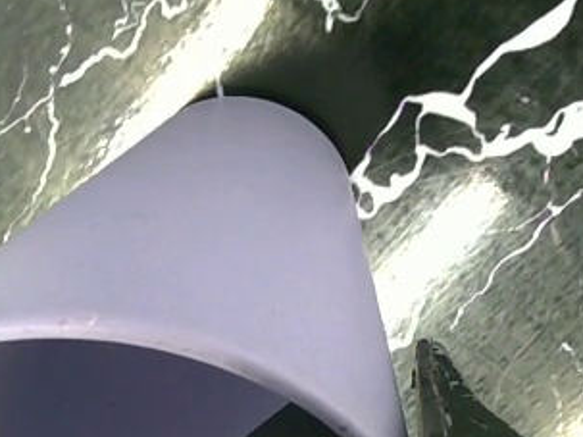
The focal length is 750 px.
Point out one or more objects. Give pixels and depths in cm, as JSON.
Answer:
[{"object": "lavender tumbler", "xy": [177, 280], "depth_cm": 9.4}]

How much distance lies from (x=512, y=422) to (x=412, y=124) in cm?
12.6

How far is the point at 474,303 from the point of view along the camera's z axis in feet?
0.731

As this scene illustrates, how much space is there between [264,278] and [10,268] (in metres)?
0.031

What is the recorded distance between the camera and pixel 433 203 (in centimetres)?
21.3

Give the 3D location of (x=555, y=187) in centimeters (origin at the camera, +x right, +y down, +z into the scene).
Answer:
(7.5, -0.9, 20.7)

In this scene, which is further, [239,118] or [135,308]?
[239,118]

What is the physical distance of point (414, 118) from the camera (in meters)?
0.206

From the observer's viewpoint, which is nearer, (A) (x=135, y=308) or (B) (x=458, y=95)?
(A) (x=135, y=308)

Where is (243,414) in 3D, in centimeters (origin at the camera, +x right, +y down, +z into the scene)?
(-1.0, 4.3, 16.5)

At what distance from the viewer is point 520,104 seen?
20.1cm

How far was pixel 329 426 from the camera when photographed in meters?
0.089

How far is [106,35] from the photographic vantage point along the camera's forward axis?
0.209m

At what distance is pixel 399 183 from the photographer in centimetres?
21.3

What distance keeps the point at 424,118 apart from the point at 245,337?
13.2 cm

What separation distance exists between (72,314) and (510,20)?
0.149 metres

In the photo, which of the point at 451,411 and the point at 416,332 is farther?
the point at 416,332

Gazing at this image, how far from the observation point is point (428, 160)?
209 mm
